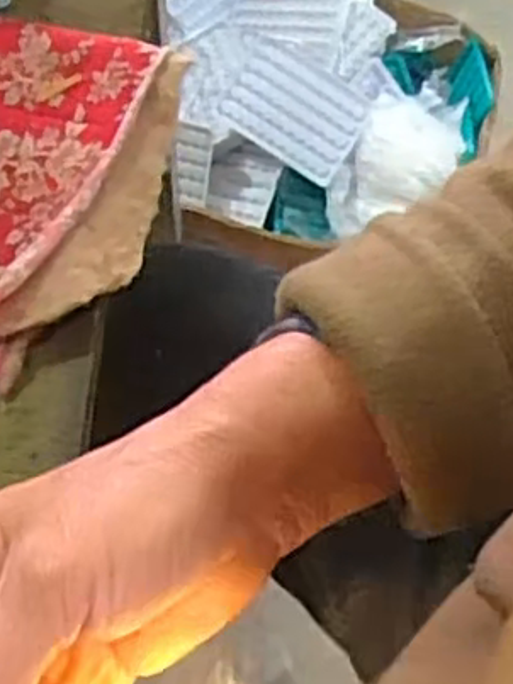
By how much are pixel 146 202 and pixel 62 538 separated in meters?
0.20

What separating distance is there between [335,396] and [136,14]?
0.886ft

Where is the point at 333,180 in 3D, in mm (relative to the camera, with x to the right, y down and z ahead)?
(70, -148, 948)

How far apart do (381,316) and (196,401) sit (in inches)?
2.27

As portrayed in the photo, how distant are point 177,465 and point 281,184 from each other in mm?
717

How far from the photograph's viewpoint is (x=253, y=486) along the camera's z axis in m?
0.29

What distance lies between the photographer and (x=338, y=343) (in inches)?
11.65

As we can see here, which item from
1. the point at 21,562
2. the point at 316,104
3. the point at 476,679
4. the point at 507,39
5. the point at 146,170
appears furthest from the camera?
the point at 507,39

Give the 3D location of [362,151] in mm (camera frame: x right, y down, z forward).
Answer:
(96, -176, 954)

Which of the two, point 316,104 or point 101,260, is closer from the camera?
point 101,260

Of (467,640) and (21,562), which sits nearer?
(21,562)

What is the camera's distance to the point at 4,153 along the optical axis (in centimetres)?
43.0

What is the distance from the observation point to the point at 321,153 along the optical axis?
954mm

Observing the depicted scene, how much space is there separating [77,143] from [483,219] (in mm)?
193

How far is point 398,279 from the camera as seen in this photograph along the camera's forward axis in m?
0.30

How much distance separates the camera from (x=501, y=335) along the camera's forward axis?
296 mm

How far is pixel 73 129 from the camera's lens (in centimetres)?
43.5

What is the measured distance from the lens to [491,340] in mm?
295

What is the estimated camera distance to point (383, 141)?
945 millimetres

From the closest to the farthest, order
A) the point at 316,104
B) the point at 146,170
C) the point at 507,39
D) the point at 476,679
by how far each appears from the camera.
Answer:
the point at 476,679
the point at 146,170
the point at 316,104
the point at 507,39

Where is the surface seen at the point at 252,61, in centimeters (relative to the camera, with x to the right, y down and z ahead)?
(-0.5, -26.5, 96.5)

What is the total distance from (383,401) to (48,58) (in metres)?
0.25

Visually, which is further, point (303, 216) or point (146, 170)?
point (303, 216)
